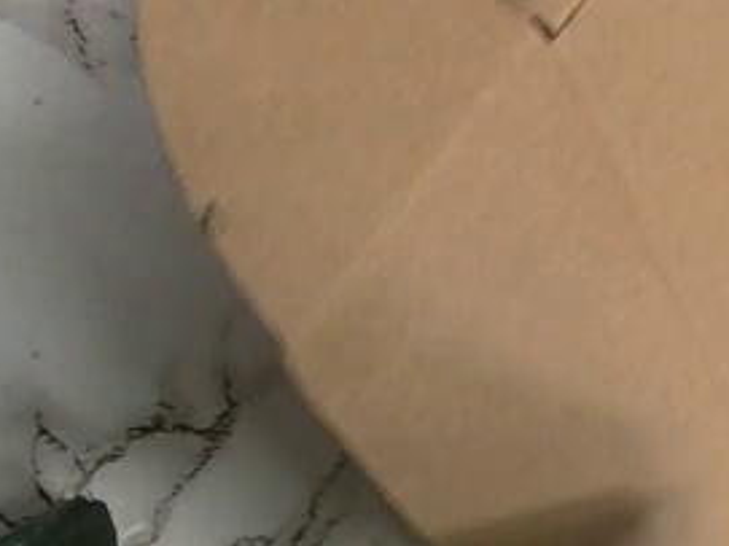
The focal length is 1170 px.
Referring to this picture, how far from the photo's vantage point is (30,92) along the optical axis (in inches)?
5.86

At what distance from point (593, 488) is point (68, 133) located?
8.0cm

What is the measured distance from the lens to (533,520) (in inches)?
5.48

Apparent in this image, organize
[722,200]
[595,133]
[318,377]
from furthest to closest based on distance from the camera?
[722,200]
[595,133]
[318,377]

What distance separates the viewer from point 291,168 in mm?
115

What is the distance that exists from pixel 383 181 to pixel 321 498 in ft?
0.261

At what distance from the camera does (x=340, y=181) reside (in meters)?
0.117

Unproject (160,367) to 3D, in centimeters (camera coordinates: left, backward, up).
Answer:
(2.8, -16.4, -1.3)

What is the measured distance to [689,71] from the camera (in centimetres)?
15.3

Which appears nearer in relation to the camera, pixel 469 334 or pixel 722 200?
pixel 469 334

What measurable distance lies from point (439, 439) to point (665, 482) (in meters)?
0.047

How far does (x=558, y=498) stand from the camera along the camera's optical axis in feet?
0.466

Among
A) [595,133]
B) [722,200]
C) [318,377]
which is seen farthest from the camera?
[722,200]

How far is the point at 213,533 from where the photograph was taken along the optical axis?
172mm

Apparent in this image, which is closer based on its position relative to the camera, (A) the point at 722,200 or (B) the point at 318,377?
(B) the point at 318,377

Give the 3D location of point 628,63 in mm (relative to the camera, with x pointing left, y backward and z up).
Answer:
(-33, -143, 26)

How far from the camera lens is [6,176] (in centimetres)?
14.8

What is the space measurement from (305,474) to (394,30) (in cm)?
8.3

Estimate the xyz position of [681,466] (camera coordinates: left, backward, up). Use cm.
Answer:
(-4.5, -16.0, -2.7)

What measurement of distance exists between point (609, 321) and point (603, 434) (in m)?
0.015

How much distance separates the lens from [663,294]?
0.502 feet

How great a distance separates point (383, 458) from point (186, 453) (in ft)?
0.178
